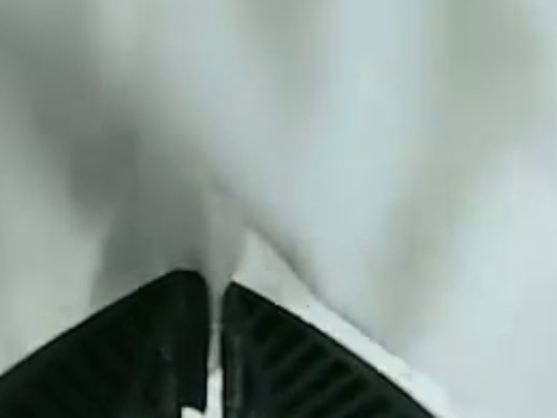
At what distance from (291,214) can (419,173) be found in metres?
0.018

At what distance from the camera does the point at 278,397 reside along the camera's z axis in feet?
0.351

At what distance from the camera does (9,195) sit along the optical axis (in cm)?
12.5

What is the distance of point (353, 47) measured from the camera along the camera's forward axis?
0.121 m

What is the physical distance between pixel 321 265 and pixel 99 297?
0.031m

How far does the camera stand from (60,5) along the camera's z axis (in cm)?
11.3

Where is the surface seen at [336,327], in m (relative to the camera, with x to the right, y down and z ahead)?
(0.008, 0.017, 0.138)

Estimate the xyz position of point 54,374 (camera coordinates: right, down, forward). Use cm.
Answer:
(-2.5, 1.9, 10.9)

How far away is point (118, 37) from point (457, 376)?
7.0cm

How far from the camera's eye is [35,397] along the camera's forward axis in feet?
0.343

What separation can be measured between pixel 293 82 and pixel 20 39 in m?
0.034

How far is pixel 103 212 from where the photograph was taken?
0.126 meters

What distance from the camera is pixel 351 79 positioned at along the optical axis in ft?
0.402

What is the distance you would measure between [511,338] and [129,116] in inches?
2.51

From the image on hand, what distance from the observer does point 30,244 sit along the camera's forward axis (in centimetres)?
12.8

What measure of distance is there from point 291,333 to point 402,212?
2.5cm

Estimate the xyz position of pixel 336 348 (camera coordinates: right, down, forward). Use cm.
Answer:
(0.7, 1.7, 11.5)

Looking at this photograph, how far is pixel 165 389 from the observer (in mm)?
119
